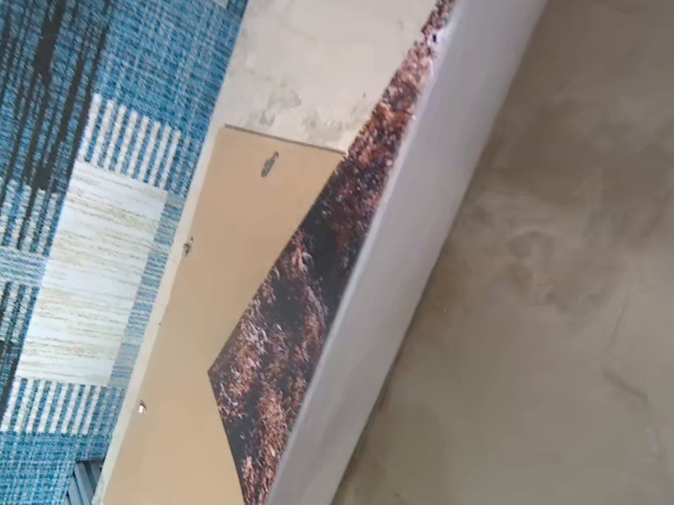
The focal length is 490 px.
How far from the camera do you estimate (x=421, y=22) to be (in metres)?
0.32

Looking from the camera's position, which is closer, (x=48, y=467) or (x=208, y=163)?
(x=208, y=163)

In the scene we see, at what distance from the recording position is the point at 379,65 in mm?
341

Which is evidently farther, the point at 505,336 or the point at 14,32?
the point at 14,32

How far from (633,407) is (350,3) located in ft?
1.03

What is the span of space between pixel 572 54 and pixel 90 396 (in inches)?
24.47

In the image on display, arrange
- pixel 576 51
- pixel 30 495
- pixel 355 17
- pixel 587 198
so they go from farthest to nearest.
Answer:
1. pixel 30 495
2. pixel 355 17
3. pixel 576 51
4. pixel 587 198

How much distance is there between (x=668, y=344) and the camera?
0.613 feet

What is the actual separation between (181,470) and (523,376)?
0.32 metres

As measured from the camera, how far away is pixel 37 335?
1.797 feet

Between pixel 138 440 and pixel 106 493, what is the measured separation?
0.09 meters

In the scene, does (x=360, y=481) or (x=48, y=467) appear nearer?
(x=360, y=481)

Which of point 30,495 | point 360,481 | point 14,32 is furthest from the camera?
point 30,495

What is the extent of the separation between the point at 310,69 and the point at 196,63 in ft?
0.81

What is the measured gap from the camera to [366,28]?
0.36m

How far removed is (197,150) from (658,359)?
53.9cm

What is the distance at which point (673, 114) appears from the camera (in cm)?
20.5

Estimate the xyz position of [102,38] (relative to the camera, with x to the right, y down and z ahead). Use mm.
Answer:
(-251, -211, 518)

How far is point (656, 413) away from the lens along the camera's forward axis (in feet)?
0.60

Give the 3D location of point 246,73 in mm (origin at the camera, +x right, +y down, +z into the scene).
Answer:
(-90, -160, 484)

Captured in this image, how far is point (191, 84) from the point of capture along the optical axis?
590mm

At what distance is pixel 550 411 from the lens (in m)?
0.21

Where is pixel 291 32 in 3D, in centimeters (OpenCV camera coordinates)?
(-4.2, -17.5, 43.6)
